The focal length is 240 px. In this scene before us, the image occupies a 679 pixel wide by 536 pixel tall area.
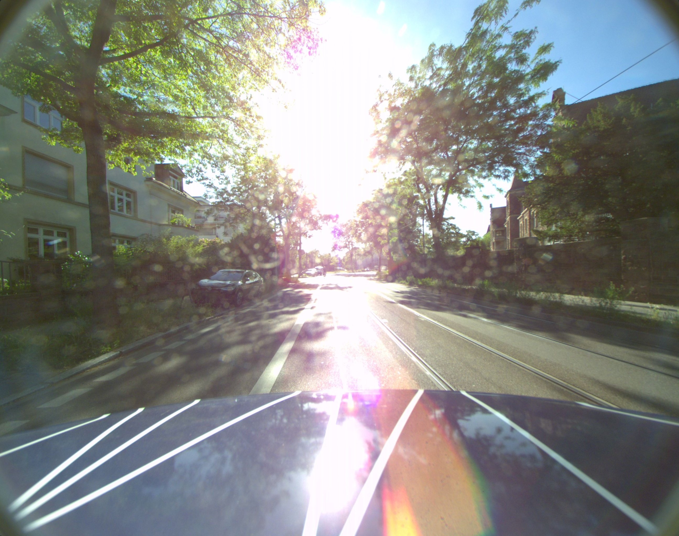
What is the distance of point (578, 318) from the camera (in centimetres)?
676

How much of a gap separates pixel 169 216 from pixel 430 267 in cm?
2452

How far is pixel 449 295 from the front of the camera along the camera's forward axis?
13512 mm

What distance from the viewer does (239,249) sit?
87.5 feet

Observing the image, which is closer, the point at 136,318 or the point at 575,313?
the point at 136,318

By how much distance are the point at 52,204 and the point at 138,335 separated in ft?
38.9

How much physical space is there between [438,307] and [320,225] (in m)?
31.4

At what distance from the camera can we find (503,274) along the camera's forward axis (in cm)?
1428

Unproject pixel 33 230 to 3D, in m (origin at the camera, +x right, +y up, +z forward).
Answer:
(-14.02, 1.85, 10.88)

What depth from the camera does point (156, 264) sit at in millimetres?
11282

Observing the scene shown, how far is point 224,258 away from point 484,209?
22.3m

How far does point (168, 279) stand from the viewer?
41.9 ft

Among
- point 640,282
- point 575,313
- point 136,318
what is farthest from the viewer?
point 640,282

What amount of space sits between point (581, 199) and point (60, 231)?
87.3 feet

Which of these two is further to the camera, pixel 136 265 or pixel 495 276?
pixel 495 276

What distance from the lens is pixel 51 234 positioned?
12.2 m

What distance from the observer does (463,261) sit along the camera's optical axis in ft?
60.8

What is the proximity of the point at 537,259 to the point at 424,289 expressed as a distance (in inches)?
264

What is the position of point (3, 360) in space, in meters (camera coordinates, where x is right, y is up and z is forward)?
(-5.61, -1.50, 3.96)

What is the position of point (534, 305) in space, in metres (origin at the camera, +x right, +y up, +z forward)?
(6.84, -1.21, 8.42)

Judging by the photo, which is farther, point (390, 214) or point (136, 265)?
point (390, 214)

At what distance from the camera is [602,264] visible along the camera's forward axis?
358 inches

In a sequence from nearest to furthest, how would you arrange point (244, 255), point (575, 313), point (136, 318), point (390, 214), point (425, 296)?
point (136, 318), point (575, 313), point (425, 296), point (390, 214), point (244, 255)
